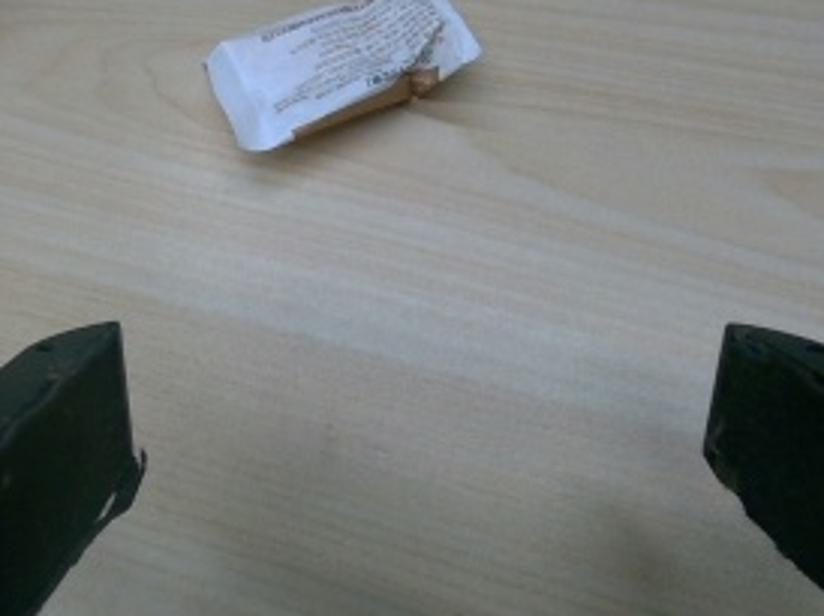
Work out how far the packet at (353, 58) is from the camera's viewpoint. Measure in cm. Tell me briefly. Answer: The estimated depth of the packet at (353, 58) from the camera is 16.0 cm.
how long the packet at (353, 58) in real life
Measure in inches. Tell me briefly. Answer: The maximum extent of the packet at (353, 58) is roughly 2.5 in.
